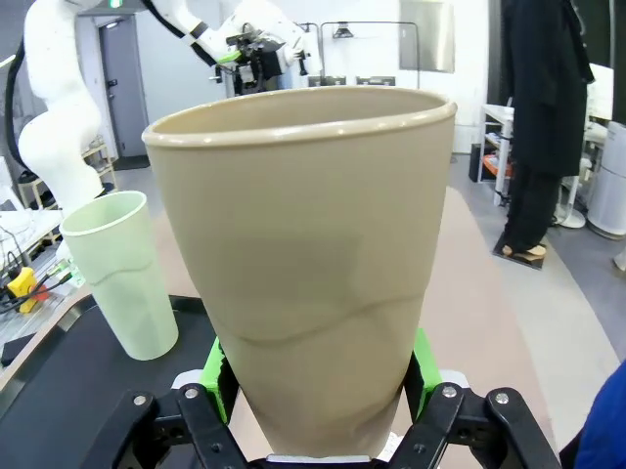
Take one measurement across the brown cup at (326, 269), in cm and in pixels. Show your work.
Actual span ≈ 6.1 cm
Opposite edges: (181, 254), (428, 280)
Apparent span = √((428 - 181)² + (280 - 254)²) = 248 px
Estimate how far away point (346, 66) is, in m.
3.39
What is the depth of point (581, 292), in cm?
159.8
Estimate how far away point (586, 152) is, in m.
2.27
